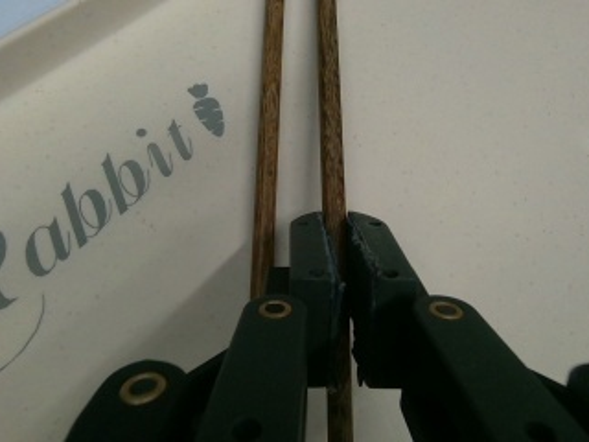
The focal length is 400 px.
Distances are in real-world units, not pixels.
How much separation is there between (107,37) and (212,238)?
0.078 m

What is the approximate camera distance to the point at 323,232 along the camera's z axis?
0.091 meters

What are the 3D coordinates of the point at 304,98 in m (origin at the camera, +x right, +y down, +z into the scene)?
(0.004, -0.042, 0.138)

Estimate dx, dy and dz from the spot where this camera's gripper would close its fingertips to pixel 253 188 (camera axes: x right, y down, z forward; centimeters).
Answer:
(-2.4, -1.8, 1.1)

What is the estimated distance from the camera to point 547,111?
0.495 ft

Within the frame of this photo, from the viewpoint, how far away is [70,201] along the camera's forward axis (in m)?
0.116

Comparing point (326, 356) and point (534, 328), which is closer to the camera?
point (326, 356)

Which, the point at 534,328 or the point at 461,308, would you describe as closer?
the point at 461,308

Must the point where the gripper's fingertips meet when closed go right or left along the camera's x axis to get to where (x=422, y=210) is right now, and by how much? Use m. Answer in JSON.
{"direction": "right", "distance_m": 0.030}

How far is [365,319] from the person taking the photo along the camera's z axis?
0.078 meters

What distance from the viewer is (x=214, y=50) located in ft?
0.459

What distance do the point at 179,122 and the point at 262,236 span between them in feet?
0.154

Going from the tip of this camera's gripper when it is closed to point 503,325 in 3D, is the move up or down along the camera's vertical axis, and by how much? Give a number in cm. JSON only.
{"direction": "down", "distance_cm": 2.4}

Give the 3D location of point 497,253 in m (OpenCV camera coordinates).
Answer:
(0.066, 0.010, 0.127)

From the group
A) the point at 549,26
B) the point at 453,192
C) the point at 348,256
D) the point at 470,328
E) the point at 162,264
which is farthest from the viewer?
the point at 549,26

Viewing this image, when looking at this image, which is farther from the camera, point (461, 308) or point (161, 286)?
point (161, 286)

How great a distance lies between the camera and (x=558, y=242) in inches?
5.19

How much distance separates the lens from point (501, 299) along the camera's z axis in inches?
4.81

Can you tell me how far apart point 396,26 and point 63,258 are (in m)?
0.142

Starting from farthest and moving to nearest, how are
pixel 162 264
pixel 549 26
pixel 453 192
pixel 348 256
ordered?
pixel 549 26
pixel 453 192
pixel 162 264
pixel 348 256

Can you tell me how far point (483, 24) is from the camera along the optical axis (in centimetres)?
16.3

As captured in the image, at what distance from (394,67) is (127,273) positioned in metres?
0.116

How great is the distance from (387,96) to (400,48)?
2.4 centimetres

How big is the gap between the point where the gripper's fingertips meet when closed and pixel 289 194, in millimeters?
22

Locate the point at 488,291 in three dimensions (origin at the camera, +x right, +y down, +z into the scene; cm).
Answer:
(6.0, 2.2, 12.2)

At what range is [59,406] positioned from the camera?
0.321 ft

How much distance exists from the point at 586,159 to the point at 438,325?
123 millimetres
